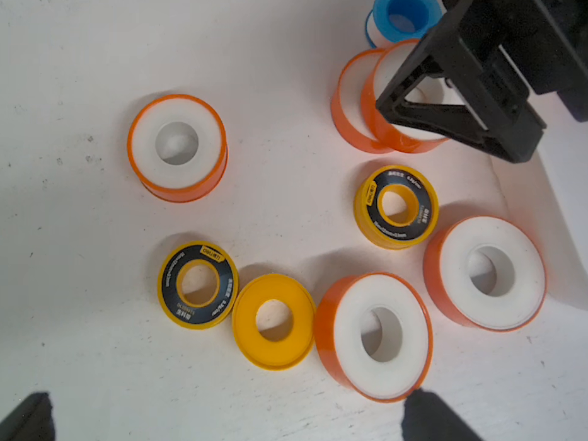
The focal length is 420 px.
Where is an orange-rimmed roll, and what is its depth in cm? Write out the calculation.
Location: (176, 133)
Edge pixels: (165, 96), (189, 201)
Span in pixels = √((189 - 165)² + (201 - 96)²) = 108 px
Actual span ≈ 7.3 cm
Depth = focal length · actual span / span in pixels = 420 · 7.3 / 108 = 28.4 cm
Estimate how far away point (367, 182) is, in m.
0.301
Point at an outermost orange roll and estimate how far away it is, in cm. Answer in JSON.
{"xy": [483, 264], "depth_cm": 30.7}
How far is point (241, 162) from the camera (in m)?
0.322
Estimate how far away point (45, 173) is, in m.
0.316
